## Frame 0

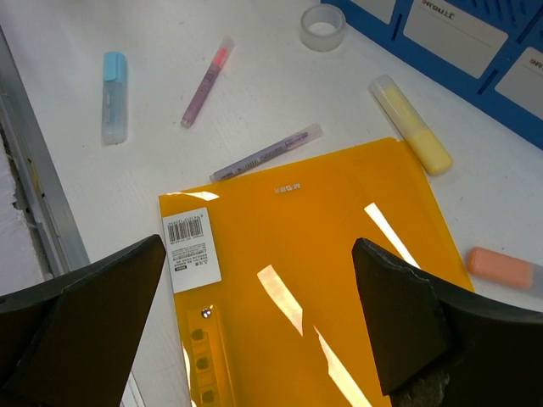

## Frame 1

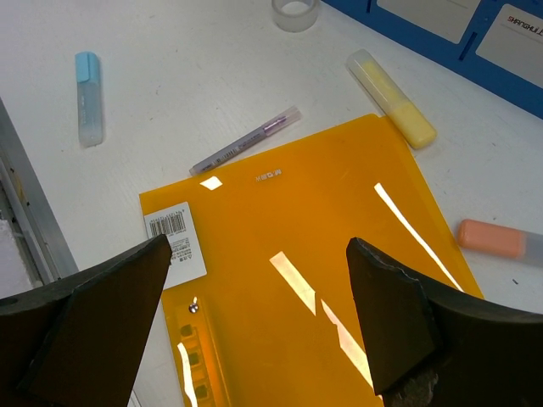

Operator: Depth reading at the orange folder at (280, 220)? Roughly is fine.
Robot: 0.29 meters
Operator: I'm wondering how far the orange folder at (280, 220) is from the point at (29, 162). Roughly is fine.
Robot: 0.29 meters
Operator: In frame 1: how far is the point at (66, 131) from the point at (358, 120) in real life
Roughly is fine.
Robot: 0.31 meters
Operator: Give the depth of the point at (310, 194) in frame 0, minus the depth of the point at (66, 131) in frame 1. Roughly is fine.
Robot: -0.05 meters
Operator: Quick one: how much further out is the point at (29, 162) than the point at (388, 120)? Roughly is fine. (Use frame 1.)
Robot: 0.05 meters
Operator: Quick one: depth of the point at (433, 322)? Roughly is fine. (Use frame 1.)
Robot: 0.07 meters
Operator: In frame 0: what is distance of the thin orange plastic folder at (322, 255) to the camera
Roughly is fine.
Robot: 0.29 meters
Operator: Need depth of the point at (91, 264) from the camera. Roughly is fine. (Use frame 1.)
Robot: 0.31 meters
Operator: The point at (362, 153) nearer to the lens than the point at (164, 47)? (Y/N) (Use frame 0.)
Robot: Y
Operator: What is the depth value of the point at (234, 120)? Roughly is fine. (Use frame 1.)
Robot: 0.34 meters
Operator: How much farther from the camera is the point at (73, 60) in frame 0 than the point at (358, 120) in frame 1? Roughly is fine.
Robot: 0.09 meters
